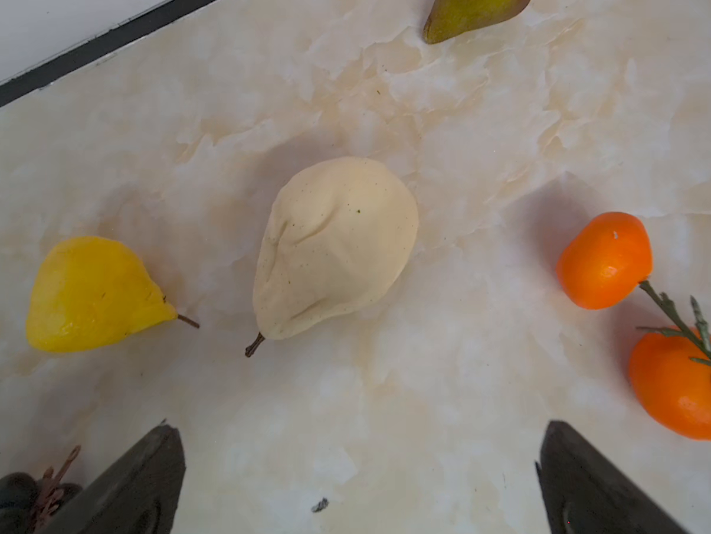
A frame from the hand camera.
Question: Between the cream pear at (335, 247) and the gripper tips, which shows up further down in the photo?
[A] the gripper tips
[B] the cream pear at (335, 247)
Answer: A

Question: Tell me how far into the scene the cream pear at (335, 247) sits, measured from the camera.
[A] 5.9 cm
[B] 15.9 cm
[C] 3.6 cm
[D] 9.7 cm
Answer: B

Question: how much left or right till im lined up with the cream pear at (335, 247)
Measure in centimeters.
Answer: Left 0.7 cm

